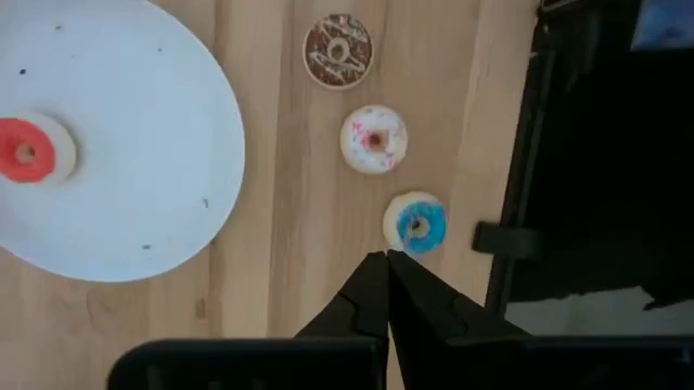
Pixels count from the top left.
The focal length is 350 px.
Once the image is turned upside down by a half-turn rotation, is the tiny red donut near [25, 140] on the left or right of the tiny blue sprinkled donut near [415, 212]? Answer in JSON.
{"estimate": "right"}
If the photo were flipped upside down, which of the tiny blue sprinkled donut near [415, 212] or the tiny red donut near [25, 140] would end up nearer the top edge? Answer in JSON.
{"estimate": "the tiny blue sprinkled donut"}
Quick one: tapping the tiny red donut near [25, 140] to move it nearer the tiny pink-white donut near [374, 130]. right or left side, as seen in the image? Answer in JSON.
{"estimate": "left"}
